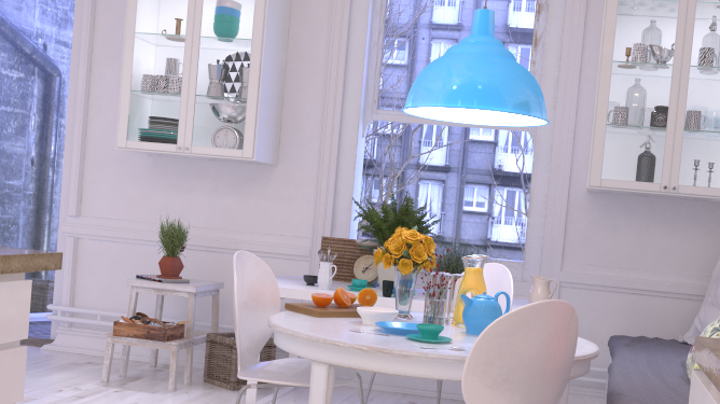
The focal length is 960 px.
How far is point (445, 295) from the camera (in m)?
3.487
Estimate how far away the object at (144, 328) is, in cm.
503.4
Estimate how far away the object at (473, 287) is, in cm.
349.3
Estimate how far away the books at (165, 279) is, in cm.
527.2
